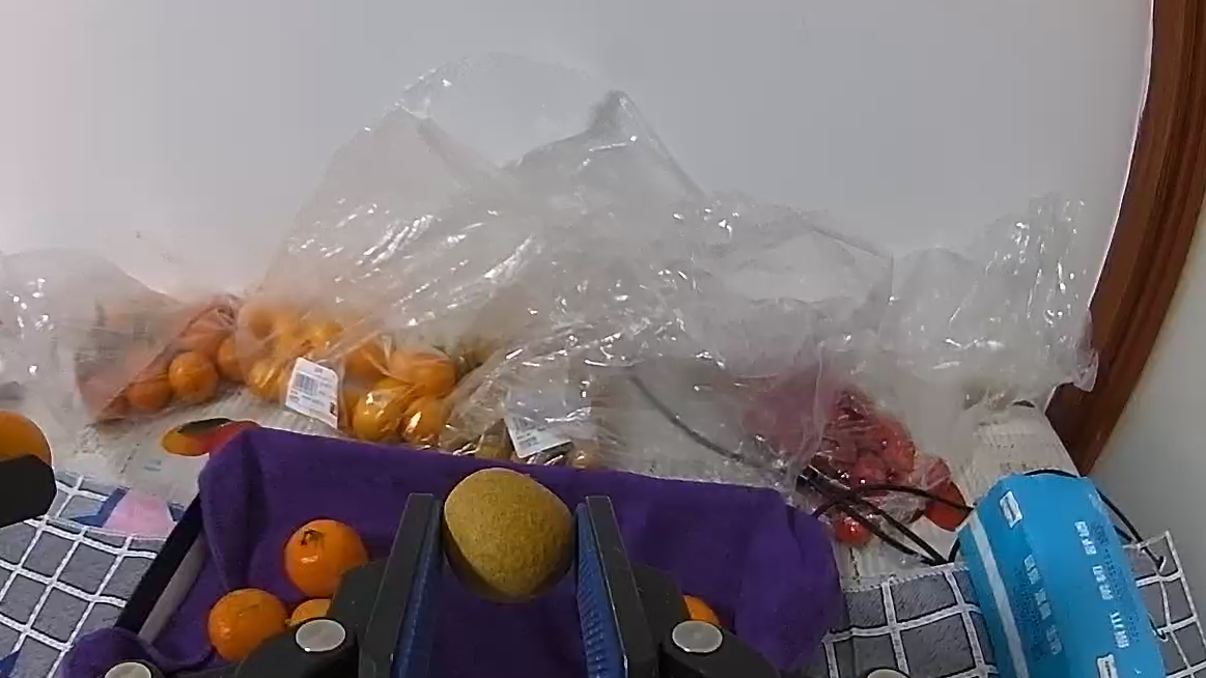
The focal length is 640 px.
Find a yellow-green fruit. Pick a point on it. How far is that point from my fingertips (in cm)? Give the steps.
Where the fingertips would meet: at (513, 530), depth ≈ 12.9 cm
Yellow-green fruit: at (505, 525), depth ≈ 10.9 cm
Ahead = object depth − fingertip depth = 10.9 − 12.9 = -2.0 cm
Right of the fingertips ≈ -0.2 cm
Down from the fingertips ≈ -0.7 cm
Total distance = √(ahead² + right² + down²) = √((-2.0)² + (-0.2)² + (-0.7)²) = 2.1 cm
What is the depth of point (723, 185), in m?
0.405
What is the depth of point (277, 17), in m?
0.383
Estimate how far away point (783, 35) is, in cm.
34.1
